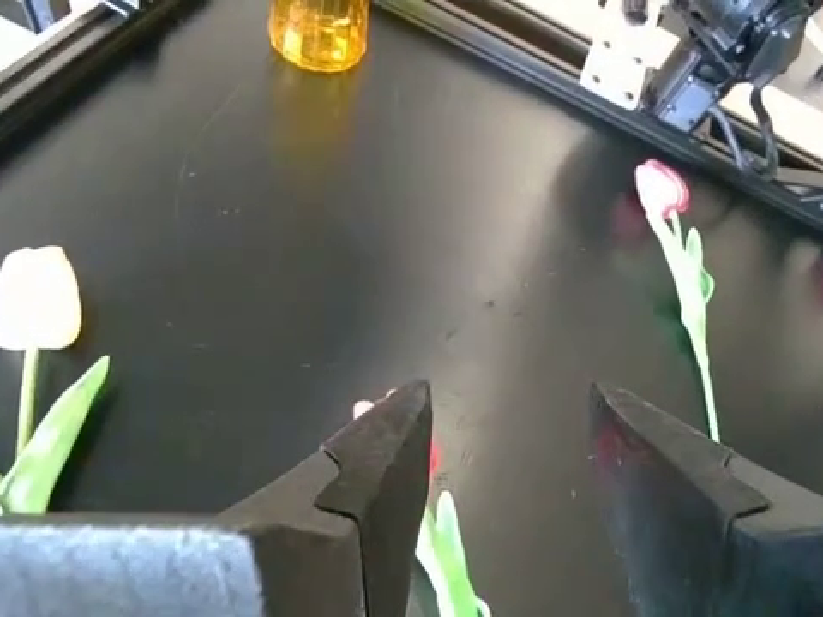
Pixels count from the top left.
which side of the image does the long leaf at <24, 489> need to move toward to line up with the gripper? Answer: Right
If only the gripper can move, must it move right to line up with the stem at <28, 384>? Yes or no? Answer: No
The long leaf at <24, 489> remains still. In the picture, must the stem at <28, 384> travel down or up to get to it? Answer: Down
